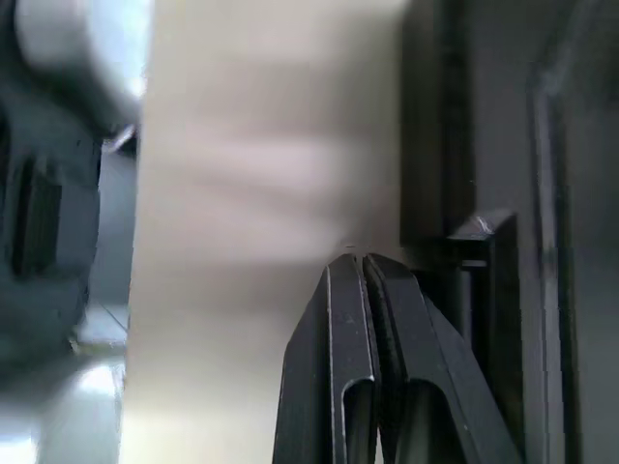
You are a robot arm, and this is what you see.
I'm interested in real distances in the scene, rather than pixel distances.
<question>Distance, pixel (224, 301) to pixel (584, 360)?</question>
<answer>Approximately 7.7 cm.</answer>
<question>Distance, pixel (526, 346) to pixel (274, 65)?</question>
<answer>Approximately 9.2 cm.</answer>
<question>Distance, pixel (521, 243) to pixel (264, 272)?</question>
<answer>Approximately 5.8 cm.</answer>
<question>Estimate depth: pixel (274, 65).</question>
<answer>About 10.6 cm from the camera.</answer>
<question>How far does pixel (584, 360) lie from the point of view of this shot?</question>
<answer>Roughly 7.0 cm.</answer>
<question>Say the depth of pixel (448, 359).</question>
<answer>Depth: 6.1 cm.</answer>
